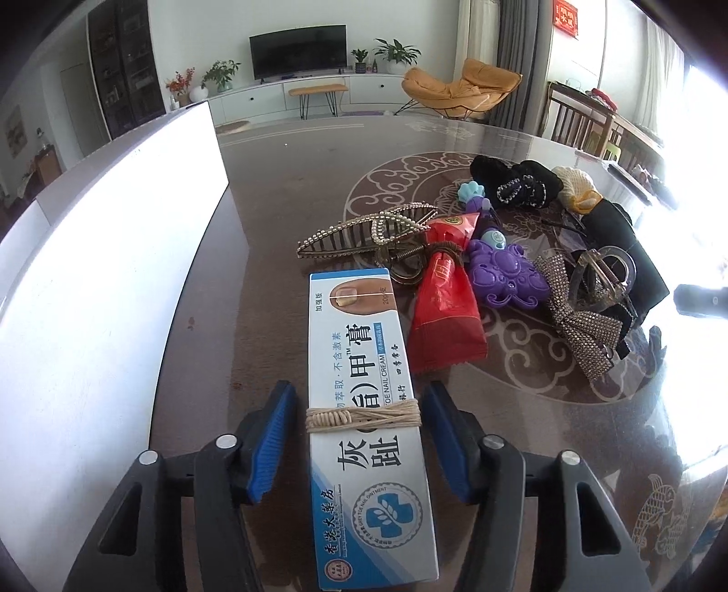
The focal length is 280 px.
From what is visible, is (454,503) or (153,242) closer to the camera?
(454,503)

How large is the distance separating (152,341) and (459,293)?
16.2 centimetres

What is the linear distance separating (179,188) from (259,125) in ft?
8.33

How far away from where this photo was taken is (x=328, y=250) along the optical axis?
0.580 feet

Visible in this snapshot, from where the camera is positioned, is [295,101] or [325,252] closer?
[325,252]

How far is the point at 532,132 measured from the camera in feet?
5.57

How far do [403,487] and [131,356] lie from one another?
0.429 feet

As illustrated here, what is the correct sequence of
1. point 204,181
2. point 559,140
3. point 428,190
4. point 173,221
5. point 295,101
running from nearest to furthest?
point 173,221 < point 204,181 < point 428,190 < point 559,140 < point 295,101

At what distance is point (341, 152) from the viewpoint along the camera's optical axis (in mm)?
289

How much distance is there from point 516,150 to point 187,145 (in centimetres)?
45.2

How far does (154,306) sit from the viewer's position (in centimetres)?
12.7

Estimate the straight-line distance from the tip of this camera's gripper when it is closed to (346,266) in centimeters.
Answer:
7.8

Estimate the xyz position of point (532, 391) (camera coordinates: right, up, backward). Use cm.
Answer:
(9.1, -4.0, -12.1)

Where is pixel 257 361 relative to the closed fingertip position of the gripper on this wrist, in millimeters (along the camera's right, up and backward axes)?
(-50, 11, -5)

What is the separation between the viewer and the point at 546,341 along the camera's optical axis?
0.453 feet

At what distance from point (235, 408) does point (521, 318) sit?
6.50 inches

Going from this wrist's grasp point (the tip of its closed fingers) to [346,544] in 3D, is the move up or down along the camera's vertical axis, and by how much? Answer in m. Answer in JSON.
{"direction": "down", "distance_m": 0.040}

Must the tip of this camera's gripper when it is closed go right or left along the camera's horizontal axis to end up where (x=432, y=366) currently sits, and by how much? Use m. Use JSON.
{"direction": "right", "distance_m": 0.034}

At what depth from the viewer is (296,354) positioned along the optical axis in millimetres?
138

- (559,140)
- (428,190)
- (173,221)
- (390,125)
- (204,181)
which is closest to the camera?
(173,221)

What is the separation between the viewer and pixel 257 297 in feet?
0.53

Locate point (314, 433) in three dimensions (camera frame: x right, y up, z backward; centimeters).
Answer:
(-1.5, -4.2, -9.2)

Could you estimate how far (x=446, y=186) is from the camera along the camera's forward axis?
239mm

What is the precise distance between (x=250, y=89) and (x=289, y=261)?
2.67 metres

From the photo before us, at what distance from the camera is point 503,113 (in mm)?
1800

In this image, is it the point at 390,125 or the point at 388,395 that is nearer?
the point at 388,395

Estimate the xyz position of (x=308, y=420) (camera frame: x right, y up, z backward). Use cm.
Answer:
(-1.7, -3.8, -9.5)
